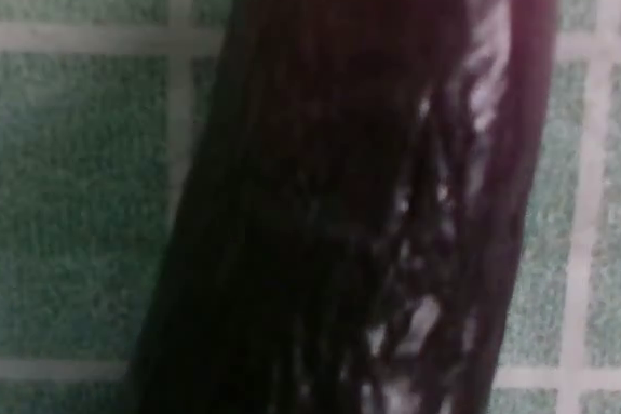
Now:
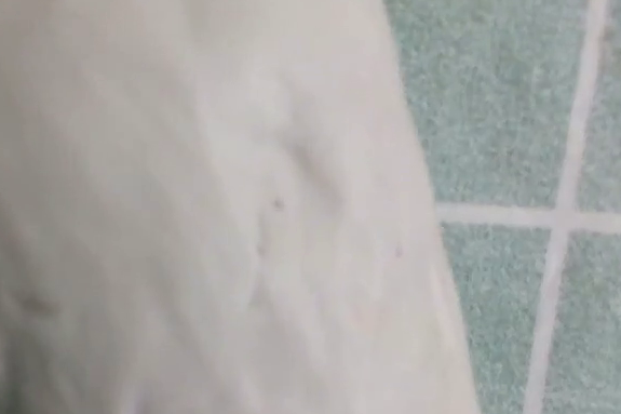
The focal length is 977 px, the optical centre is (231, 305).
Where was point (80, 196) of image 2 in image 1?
out of view
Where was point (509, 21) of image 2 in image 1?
out of view
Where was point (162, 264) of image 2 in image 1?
out of view
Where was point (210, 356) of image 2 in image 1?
out of view
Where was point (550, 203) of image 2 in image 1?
out of view
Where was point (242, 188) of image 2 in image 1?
out of view
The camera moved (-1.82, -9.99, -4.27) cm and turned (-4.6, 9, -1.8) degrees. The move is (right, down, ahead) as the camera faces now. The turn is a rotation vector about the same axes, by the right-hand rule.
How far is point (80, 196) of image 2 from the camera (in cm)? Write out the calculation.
Same point in image 1: out of view, so can't triangulate
Estimated depth ≈ 9.4 cm
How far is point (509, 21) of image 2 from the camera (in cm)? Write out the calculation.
Same point in image 1: out of view, so can't triangulate
Estimated depth ≈ 12.9 cm
